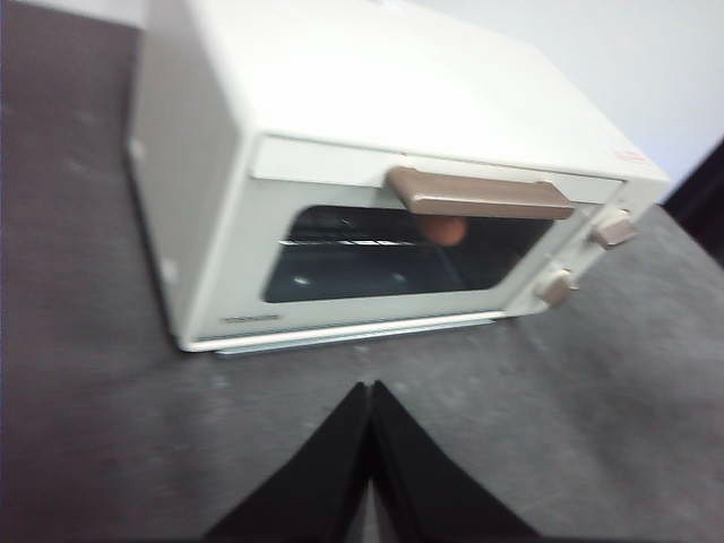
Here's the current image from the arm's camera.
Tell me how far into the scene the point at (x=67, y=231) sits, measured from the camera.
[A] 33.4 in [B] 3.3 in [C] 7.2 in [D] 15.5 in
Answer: D
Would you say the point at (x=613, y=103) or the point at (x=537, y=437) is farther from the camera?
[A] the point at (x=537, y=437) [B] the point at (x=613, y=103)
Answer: B
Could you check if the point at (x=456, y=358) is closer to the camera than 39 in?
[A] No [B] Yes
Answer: B
